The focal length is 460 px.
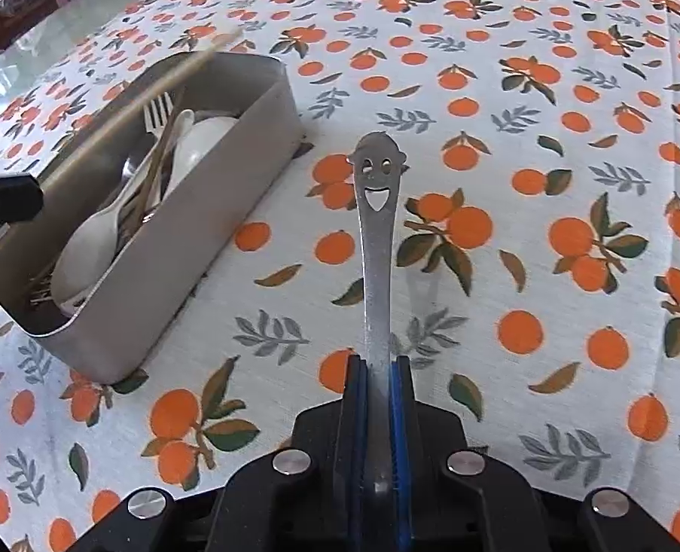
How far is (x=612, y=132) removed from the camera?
254 mm

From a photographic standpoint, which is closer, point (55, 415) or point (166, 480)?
point (166, 480)

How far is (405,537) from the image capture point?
0.069 m

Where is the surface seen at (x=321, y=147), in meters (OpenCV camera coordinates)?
(-0.012, -0.081, 0.285)

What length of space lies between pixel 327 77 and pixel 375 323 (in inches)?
10.08

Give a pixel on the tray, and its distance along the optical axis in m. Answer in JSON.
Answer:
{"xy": [199, 270], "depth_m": 0.239}

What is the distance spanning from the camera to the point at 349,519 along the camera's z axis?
0.072m

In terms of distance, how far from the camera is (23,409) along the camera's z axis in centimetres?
21.5

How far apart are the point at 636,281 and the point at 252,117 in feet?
0.703

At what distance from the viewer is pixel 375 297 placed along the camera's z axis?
0.141 metres

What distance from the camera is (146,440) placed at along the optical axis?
196mm

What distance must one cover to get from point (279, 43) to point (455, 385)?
339 mm

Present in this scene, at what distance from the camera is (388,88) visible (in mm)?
312

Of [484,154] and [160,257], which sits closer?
[160,257]

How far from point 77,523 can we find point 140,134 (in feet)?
0.843

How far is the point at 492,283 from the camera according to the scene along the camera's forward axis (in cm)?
21.0

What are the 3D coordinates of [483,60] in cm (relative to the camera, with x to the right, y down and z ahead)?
(10.8, -16.5, 31.6)

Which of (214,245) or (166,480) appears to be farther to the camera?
(214,245)
